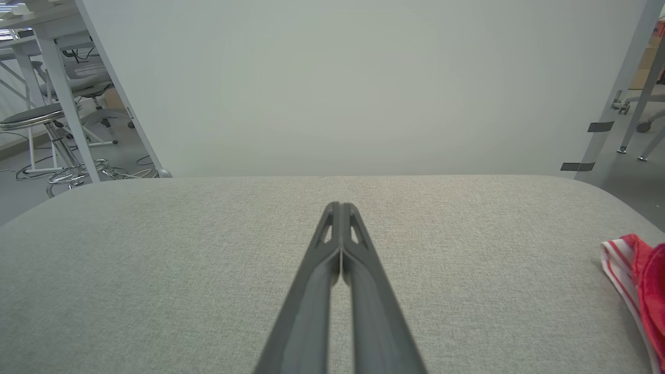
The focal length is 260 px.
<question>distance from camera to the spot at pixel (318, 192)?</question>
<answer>The camera is 0.413 m from the spot at pixel (318, 192).</answer>
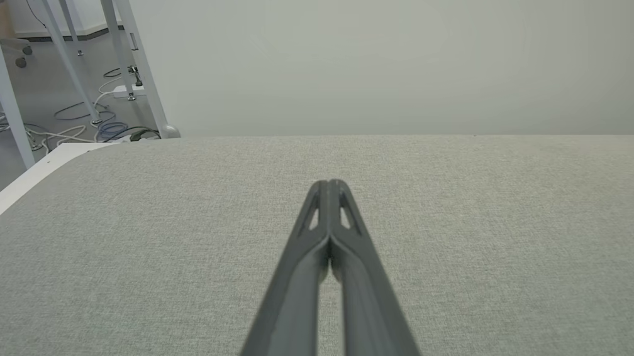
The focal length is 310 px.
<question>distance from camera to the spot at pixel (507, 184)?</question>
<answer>The camera is 0.350 m from the spot at pixel (507, 184).</answer>
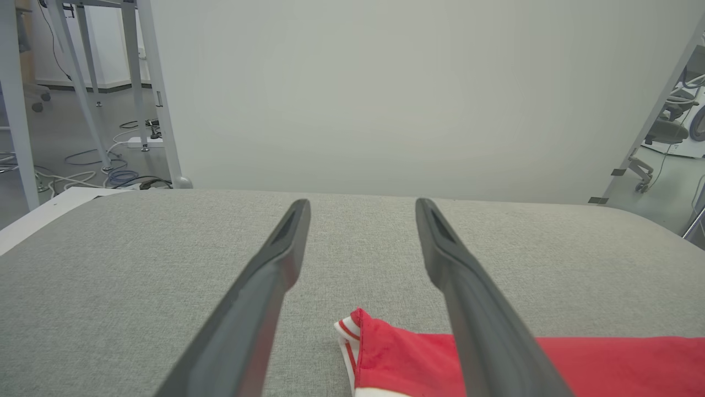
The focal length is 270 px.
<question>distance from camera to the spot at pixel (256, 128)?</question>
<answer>The camera is 0.648 m from the spot at pixel (256, 128).</answer>
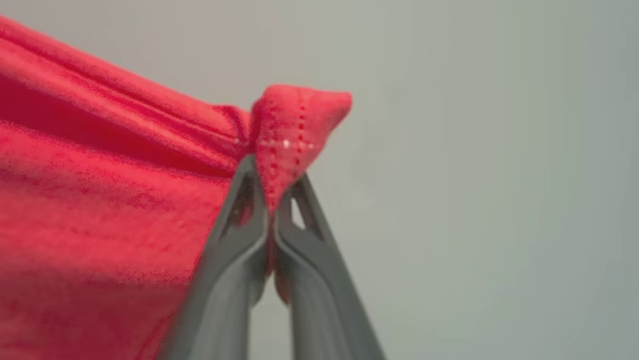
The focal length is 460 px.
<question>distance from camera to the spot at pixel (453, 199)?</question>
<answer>The camera is 0.333 m from the spot at pixel (453, 199).</answer>
